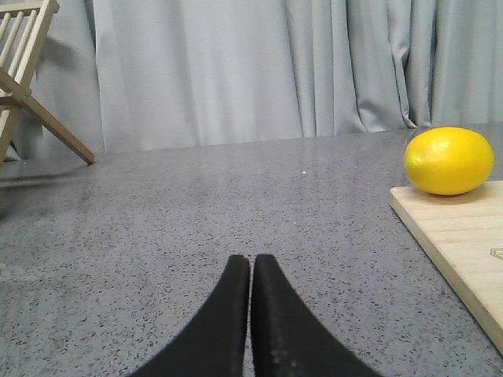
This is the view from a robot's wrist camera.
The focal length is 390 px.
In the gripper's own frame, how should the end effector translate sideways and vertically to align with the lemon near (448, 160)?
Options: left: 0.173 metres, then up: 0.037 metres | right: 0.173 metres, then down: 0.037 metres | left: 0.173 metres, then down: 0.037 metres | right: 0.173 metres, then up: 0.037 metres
right: 0.173 metres, then down: 0.037 metres
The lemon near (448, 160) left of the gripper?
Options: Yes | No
No
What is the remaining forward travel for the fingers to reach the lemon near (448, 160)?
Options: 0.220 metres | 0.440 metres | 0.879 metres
0.220 metres
